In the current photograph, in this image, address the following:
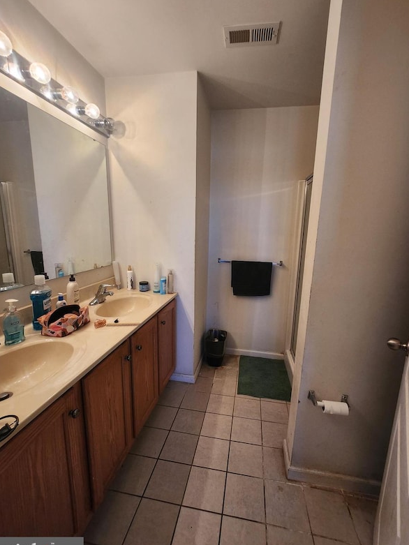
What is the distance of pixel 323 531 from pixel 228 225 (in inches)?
84.9

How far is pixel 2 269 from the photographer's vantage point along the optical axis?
1.12 meters

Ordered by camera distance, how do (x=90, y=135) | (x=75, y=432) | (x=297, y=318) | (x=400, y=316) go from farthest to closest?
(x=297, y=318), (x=90, y=135), (x=400, y=316), (x=75, y=432)

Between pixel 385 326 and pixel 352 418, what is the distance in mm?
527

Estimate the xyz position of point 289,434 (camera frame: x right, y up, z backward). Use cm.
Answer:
(51, -96, -133)

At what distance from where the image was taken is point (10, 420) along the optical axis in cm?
63

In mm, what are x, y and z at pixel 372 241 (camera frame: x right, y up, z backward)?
(760, 138, -1001)

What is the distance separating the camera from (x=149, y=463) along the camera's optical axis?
1354mm

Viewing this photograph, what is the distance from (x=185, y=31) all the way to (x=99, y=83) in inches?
31.5

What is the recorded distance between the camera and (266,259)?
233 centimetres

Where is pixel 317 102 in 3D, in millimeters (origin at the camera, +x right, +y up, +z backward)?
(1002, 1499, -1957)

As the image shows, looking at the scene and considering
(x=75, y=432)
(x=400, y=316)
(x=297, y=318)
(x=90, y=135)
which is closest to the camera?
(x=75, y=432)

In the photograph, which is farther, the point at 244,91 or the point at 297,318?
the point at 297,318

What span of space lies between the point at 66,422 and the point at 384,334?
1393 mm

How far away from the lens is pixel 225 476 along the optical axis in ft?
4.21

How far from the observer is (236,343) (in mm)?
2543

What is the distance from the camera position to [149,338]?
4.76 feet

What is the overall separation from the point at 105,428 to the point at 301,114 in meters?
2.73

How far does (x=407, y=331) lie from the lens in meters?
1.04

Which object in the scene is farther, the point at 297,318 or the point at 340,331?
the point at 297,318

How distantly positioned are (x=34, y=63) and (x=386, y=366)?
2.29 metres

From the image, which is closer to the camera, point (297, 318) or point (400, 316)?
point (400, 316)

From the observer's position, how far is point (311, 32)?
126cm
